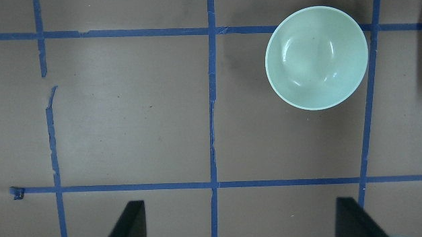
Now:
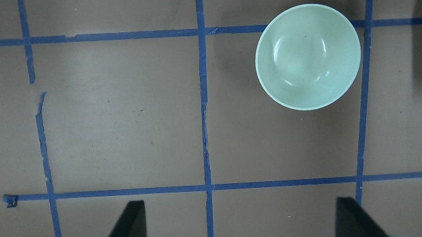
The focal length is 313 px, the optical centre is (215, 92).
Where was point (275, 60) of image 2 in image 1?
[284, 60]
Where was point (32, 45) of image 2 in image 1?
[45, 39]
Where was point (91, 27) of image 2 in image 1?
[104, 23]
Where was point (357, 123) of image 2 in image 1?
[362, 125]
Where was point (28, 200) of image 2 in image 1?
[35, 193]
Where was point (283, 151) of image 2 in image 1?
[289, 150]
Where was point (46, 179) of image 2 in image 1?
[54, 172]
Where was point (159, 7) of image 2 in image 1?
[171, 6]
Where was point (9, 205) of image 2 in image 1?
[15, 197]
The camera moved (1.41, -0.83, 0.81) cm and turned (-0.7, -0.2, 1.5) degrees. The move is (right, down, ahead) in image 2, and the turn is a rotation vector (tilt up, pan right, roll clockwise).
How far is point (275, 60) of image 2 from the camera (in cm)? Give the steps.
Same point in image 1: (284, 60)
Lens distortion: small
Corrected for the turn = (284, 60) rotated by (0.7, 0.2, -1.5) degrees = (284, 54)
Shift in x = 284 - 275 = 9 px, too small to triangulate
Estimated depth ≈ 44.9 cm
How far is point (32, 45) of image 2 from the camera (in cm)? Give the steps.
Same point in image 1: (45, 39)
Lens distortion: small
Corrected for the turn = (45, 39) rotated by (0.7, 0.2, -1.5) degrees = (45, 40)
Shift in x = 45 - 32 = 13 px
Pixels from centre = 45 - 215 = -170 px
Depth = (focal length × move right - pixels from centre × move ahead) / shift = (313 × 1.41 - (-170) × 0.81) / 13 = (441.33 - (-137.7)) / 13 = 579.03 / 13 = 44.5 cm
